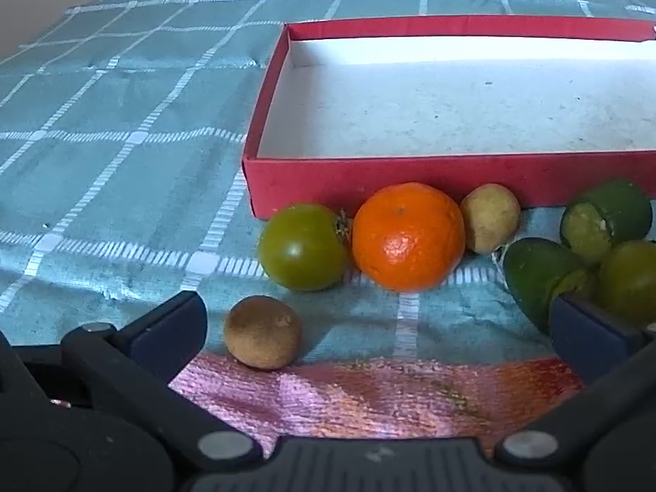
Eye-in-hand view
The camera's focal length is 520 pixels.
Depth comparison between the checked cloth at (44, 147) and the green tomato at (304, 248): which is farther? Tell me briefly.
The checked cloth is deeper.
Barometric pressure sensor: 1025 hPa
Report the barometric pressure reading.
The barometric pressure reading is 1025 hPa.
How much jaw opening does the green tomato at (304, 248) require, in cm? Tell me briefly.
Close to 3.4 centimeters.
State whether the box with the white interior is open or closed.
The box is open at the top.
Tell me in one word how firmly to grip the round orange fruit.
Gently
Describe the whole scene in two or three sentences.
A gripper reaches over a table covered with a blue-green cloth with white checked lines. Several fruits or vegetables in orange, green and brown lie in front of a shallow red box with a white interior. A pink and orange textured cloth lies near the gripper.
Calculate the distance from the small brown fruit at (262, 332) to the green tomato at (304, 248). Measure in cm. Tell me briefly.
About 3.8 centimeters apart.
